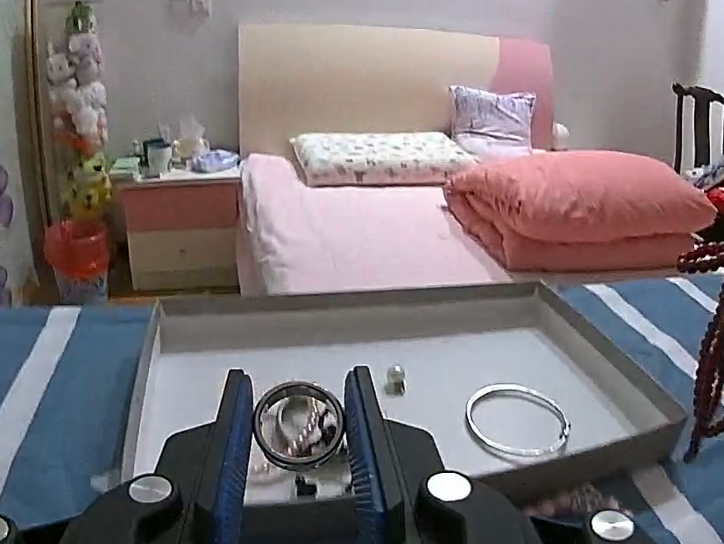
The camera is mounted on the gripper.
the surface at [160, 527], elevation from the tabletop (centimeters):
16.0
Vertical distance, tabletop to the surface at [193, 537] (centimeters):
16.0
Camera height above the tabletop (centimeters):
22.5
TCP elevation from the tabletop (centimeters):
14.3
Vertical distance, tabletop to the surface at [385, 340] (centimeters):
0.0
